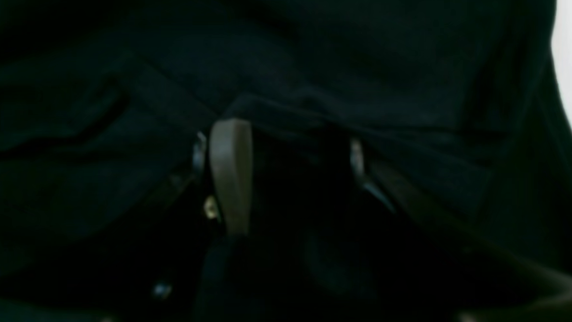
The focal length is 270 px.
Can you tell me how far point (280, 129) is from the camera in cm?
11.4

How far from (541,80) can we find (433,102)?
4.5cm

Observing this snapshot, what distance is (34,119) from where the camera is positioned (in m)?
0.12

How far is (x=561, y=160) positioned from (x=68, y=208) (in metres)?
0.22

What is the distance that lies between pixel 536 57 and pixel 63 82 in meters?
0.21

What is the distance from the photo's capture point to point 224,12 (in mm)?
118

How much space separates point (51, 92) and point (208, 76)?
74 millimetres

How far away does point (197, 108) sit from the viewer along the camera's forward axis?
121mm

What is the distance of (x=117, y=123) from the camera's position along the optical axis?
122 mm

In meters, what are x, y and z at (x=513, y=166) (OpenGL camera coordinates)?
(0.098, -0.002, -0.115)

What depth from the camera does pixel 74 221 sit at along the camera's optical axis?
0.400 ft

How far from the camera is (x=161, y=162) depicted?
122 mm

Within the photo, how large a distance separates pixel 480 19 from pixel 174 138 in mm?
143

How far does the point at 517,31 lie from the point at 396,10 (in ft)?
0.17

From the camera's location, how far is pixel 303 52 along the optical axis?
0.390ft

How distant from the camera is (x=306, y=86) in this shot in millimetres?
118

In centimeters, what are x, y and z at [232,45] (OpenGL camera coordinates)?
(-2.4, 5.1, -12.0)

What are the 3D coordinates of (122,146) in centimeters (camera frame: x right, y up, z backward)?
(-7.4, 0.7, -12.2)
